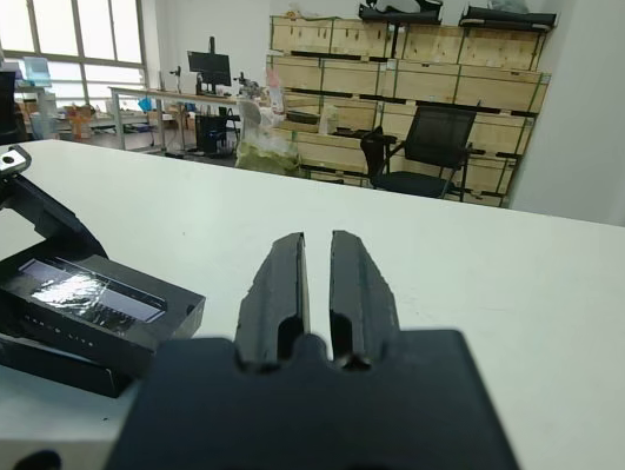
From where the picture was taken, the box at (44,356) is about twenty centimetres away.
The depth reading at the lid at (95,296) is twenty-one centimetres.
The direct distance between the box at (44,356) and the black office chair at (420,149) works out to two hundred fifty-two centimetres.
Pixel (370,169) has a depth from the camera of two hundred fifty centimetres.
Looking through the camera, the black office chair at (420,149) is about two hundred forty-five centimetres away.
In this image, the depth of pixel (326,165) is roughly two hundred ninety-two centimetres.
